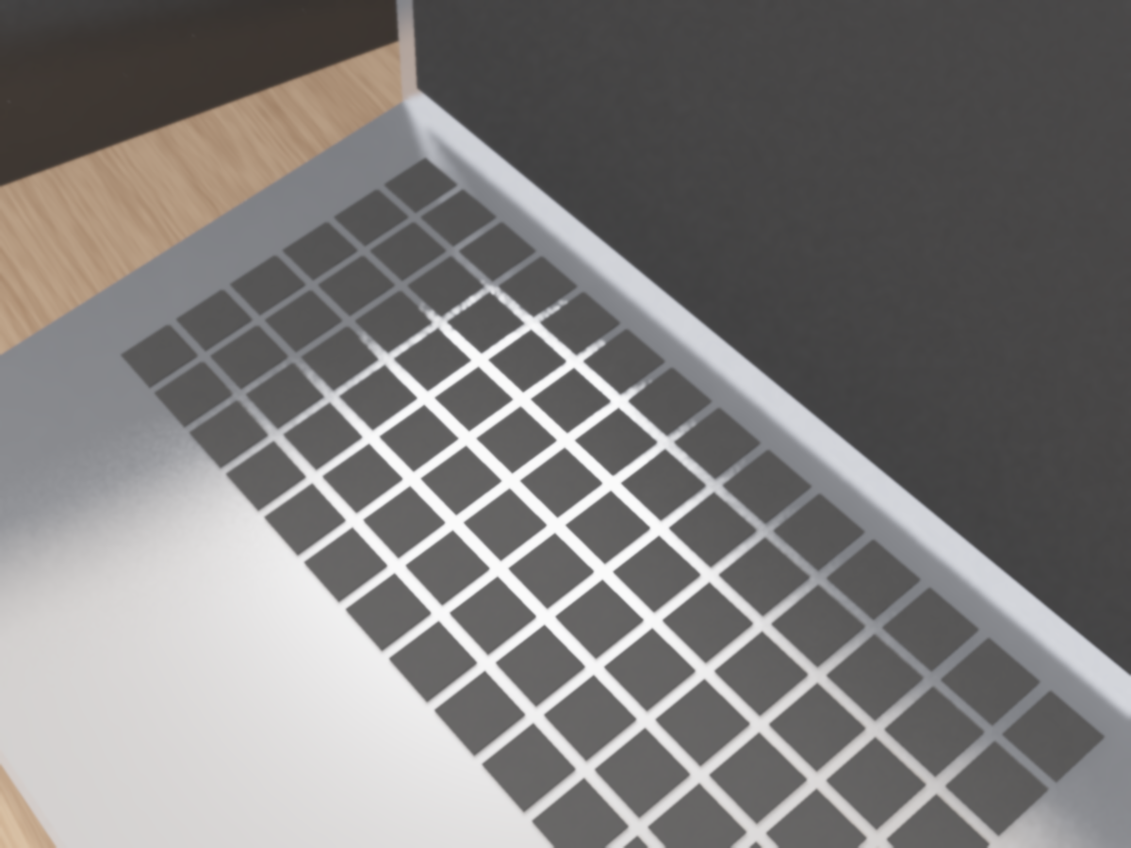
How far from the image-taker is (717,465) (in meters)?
0.435

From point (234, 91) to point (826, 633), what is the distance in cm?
28.1

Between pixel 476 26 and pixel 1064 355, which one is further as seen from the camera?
pixel 476 26

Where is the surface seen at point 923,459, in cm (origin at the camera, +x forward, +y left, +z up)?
(40.3, -8.7, -0.9)

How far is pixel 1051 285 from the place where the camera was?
341 mm

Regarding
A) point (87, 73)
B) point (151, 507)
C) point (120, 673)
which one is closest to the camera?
point (120, 673)

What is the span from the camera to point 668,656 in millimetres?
403

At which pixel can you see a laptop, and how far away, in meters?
[609, 454], 0.440 meters

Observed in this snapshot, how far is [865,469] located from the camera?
0.425 metres

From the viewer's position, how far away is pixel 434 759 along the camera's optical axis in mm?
395

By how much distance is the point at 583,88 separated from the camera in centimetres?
44.5

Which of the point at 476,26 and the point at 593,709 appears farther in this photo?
the point at 476,26

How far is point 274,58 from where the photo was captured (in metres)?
0.549

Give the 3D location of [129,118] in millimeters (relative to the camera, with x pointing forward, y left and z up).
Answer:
(543, 143, 100)

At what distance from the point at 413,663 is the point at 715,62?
163mm

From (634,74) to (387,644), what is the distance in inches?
6.20

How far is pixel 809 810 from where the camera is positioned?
1.237ft

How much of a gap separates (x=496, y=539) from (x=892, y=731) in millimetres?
111
